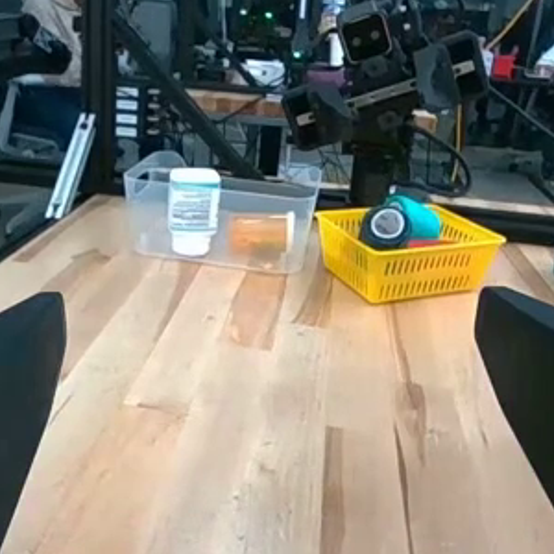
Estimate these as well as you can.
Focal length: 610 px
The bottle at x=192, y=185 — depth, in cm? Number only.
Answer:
58.4
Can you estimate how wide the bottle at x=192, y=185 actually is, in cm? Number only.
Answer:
4.7
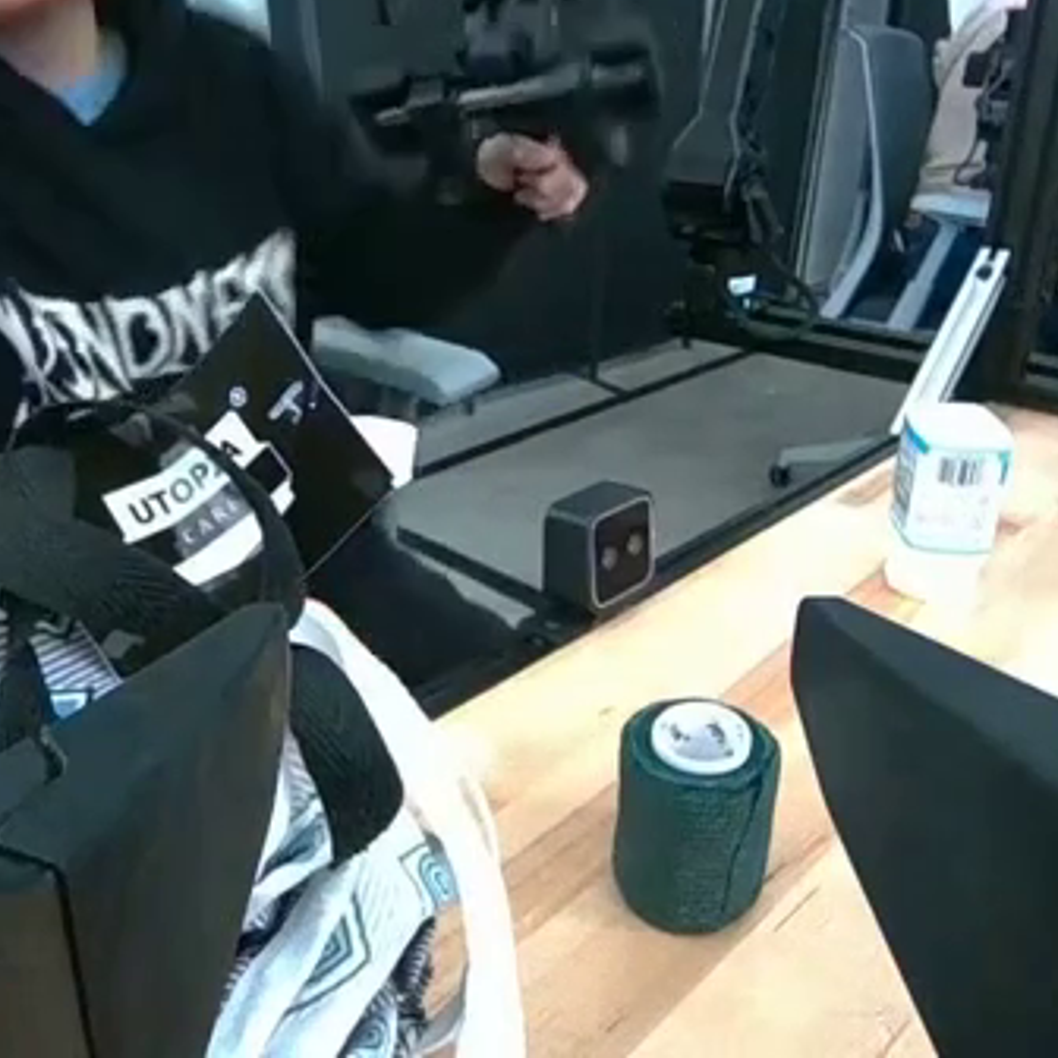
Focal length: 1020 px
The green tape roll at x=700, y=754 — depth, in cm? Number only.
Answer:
28.9
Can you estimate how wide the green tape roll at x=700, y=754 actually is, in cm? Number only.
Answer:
4.2
